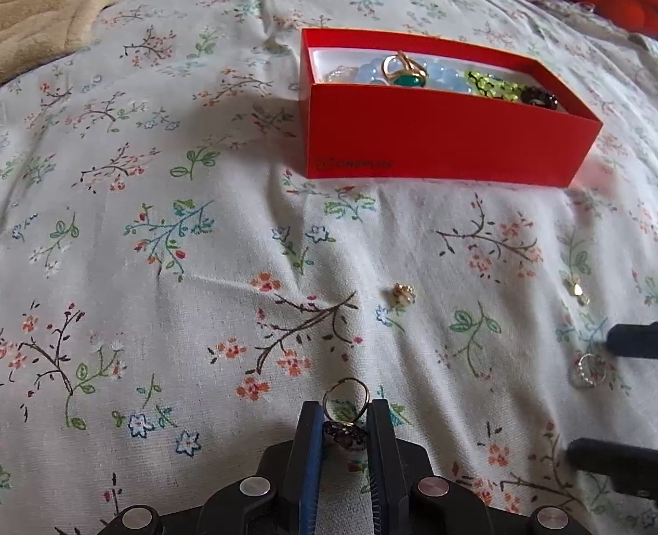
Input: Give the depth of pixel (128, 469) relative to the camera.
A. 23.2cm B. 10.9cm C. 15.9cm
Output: B
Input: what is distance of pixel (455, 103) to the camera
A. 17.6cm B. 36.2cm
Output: A
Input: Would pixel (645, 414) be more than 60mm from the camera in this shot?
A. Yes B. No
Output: A
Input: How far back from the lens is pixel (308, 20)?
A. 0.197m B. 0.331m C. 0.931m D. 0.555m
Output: B
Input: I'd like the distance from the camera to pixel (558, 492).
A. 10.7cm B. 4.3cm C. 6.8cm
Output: A
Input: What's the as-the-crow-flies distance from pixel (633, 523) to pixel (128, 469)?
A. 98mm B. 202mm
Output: B
